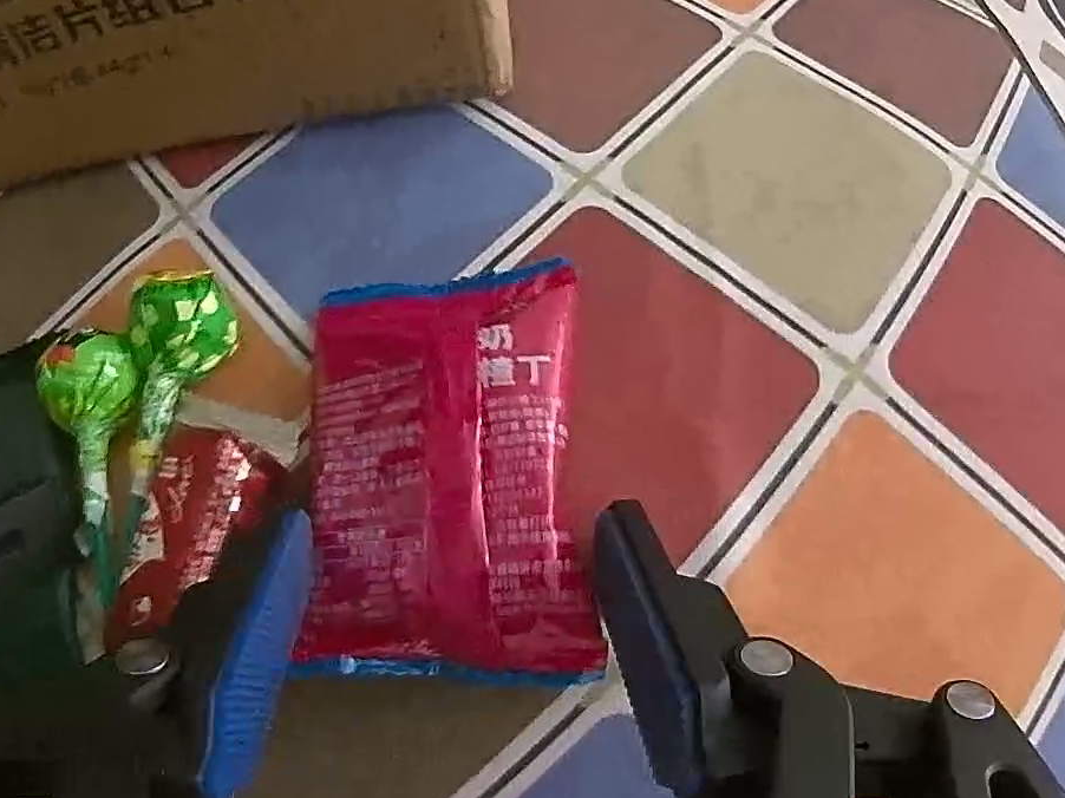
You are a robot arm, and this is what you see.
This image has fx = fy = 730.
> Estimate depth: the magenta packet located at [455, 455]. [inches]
Roughly 4.7 in.
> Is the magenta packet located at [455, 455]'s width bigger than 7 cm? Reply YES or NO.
NO.
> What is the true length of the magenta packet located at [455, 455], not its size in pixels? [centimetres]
Roughly 6.5 cm at its longest.
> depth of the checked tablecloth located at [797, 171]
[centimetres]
That's 15.8 cm.
